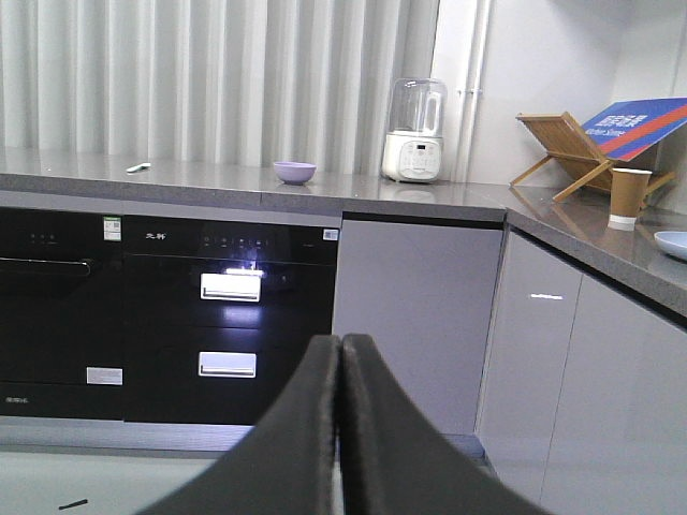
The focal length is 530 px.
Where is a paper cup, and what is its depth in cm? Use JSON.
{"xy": [629, 197], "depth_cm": 133.7}
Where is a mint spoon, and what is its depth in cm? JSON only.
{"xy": [139, 166], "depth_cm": 168.2}
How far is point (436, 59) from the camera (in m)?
2.016
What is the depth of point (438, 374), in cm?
161.4
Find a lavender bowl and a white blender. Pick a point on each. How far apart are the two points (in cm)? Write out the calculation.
Lavender bowl: pixel (295, 171), depth: about 158.4 cm
White blender: pixel (415, 132), depth: about 190.1 cm
Gap across the image: about 43.9 cm
Depth gap = 190.1 - 158.4 = 31.7 cm
Straight-line distance = sqrt(gap across the image^2 + depth gap^2) = sqrt(43.9^2 + 31.7^2) = 54.1 cm
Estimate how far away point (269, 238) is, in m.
1.482
